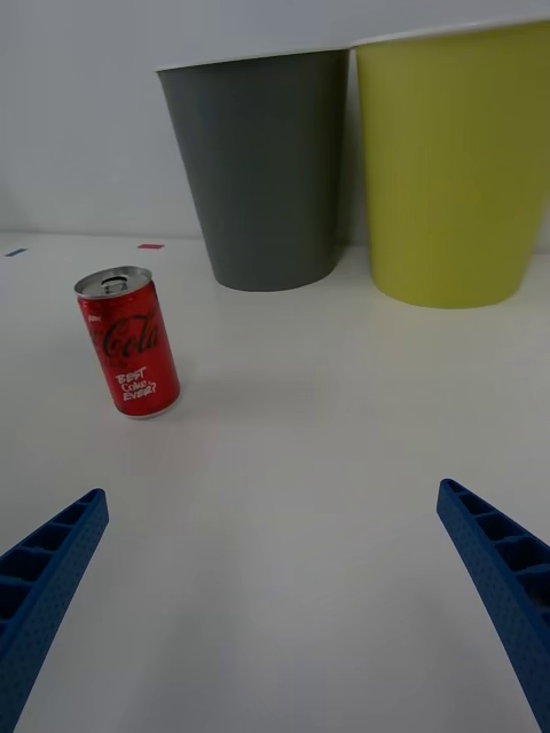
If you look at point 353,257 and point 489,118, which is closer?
point 489,118

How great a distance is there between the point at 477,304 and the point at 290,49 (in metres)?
0.38

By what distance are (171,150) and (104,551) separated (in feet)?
1.96

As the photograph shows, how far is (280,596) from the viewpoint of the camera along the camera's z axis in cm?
21.1

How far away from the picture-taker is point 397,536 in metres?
0.23

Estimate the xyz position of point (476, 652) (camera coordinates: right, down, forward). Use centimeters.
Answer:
(8.5, 11.6, 18.3)

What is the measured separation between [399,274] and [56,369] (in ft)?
1.13

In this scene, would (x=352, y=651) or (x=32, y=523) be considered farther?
(x=32, y=523)

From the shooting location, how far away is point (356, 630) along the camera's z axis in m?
0.20

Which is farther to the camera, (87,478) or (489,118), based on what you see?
(489,118)

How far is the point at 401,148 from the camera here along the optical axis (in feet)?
1.25

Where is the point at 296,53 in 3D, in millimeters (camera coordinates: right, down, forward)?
(22, -269, 377)

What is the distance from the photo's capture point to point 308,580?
0.22 meters

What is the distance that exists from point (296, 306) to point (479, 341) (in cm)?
18.4

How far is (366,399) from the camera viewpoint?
0.33 meters

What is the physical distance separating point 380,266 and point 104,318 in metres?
0.30

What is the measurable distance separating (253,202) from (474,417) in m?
0.30

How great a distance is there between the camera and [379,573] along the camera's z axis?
21.6 cm

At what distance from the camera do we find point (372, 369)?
1.203 ft

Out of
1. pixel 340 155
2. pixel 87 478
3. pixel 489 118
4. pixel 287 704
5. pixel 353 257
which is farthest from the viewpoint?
pixel 353 257

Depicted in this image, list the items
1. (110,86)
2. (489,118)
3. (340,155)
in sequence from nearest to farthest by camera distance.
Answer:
(489,118)
(340,155)
(110,86)

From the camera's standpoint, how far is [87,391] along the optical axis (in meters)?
0.38

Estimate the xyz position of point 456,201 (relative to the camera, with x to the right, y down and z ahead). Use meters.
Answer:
(0.160, -0.145, 0.385)
